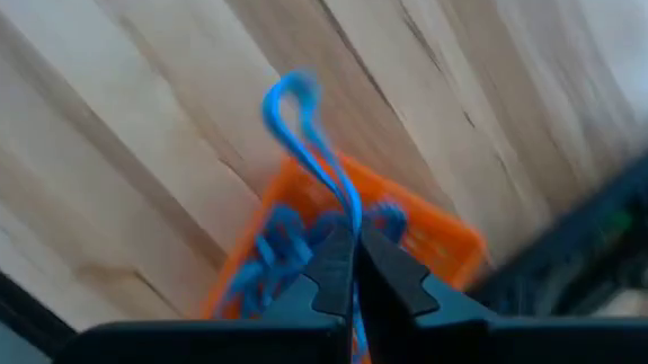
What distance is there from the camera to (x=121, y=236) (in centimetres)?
20.3

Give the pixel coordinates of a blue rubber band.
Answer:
[308,145]

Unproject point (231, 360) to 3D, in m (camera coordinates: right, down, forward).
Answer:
(-0.009, 0.017, 0.035)

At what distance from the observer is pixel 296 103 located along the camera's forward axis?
0.674 feet

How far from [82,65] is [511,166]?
0.258 metres

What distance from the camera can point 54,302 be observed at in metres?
0.203

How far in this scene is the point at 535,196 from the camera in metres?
0.255

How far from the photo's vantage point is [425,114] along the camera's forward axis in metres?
0.223

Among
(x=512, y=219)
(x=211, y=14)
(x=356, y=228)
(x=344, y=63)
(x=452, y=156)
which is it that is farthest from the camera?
(x=512, y=219)

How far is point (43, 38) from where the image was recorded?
173mm

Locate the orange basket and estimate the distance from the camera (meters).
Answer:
[429, 230], 0.212 meters

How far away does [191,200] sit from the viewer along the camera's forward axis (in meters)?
0.206

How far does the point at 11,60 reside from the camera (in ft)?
0.566

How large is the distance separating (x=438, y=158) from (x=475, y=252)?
6.9 centimetres

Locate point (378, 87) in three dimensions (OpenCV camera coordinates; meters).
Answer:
(0.032, -0.055, 0.213)

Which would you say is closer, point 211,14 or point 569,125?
point 211,14

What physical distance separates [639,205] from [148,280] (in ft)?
1.067

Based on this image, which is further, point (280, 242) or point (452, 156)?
point (452, 156)

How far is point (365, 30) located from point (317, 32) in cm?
2.8
